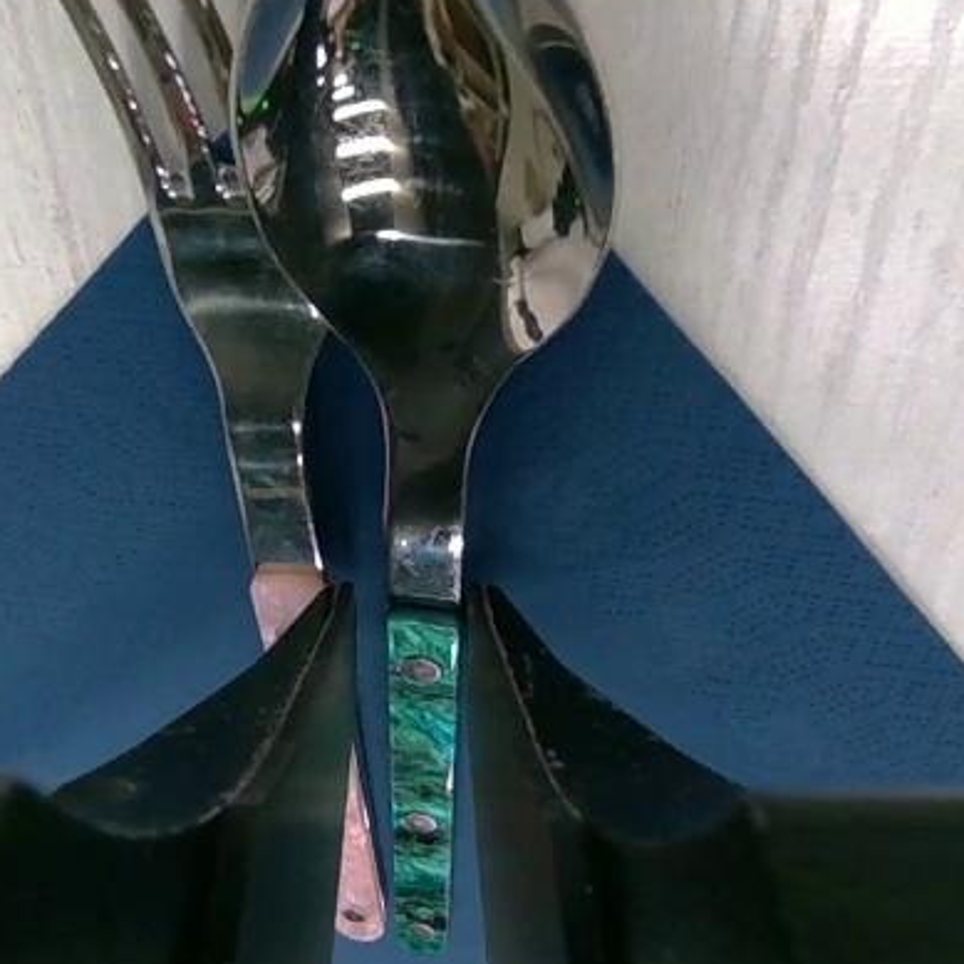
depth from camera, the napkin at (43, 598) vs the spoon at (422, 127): farther
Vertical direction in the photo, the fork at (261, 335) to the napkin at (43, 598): down.
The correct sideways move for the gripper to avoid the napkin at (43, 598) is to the right.
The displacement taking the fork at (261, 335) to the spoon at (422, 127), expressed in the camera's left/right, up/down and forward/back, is 0.8 in to the right, 0.6 in up and 1.3 in back.
